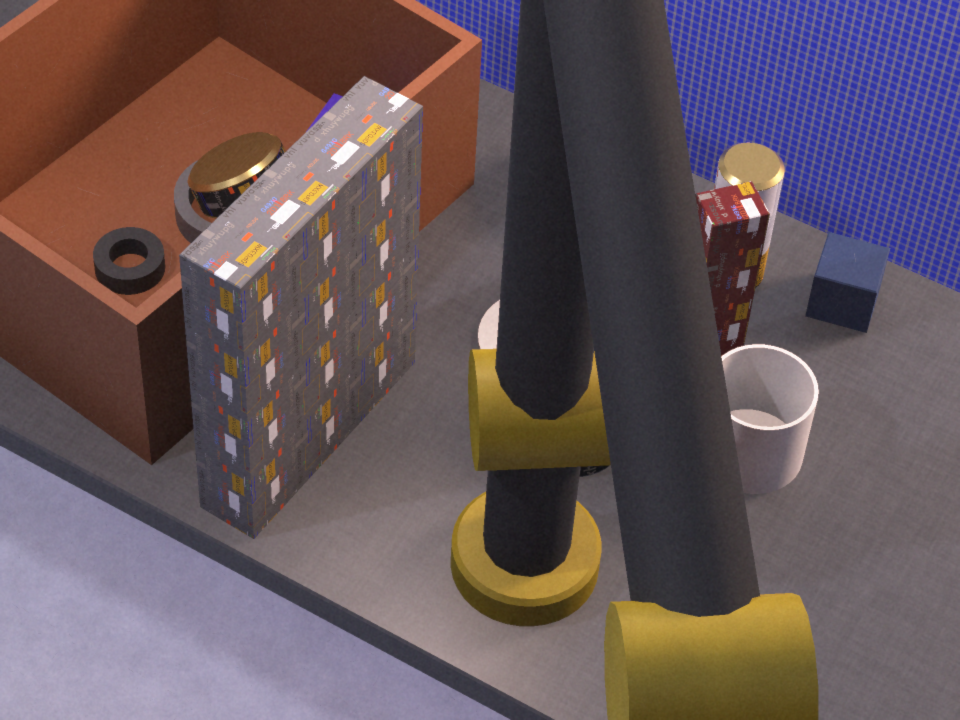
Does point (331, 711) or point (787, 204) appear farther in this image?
point (331, 711)

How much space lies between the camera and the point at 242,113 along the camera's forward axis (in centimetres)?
212.7

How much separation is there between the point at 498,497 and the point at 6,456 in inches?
55.54

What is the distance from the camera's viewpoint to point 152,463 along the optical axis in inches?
74.13

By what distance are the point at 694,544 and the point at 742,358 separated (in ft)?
2.29

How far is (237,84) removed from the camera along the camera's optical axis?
215.0 centimetres

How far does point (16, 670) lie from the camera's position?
2.81m

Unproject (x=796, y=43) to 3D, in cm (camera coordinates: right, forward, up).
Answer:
(31.9, 243.7, 31.9)

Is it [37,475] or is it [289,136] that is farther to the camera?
[37,475]

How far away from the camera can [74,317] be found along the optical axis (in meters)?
1.81

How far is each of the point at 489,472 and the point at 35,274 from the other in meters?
0.38

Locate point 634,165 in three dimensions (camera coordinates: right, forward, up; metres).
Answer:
(0.081, 1.259, 0.101)

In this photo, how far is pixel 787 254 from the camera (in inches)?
80.77

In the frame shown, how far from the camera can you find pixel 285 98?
214.1 centimetres

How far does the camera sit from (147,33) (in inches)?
82.42

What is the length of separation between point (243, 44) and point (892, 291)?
0.62 metres
